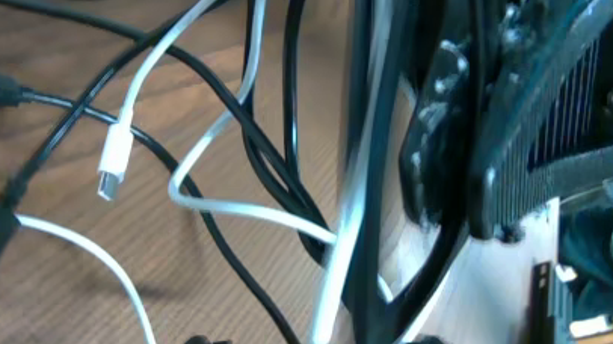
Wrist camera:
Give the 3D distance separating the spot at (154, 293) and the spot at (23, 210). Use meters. 0.064 meters
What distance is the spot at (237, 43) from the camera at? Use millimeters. 335 millimeters
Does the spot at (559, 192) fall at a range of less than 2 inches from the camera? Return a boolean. false
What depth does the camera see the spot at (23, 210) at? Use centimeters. 19.2 centimeters
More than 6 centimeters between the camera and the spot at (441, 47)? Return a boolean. true
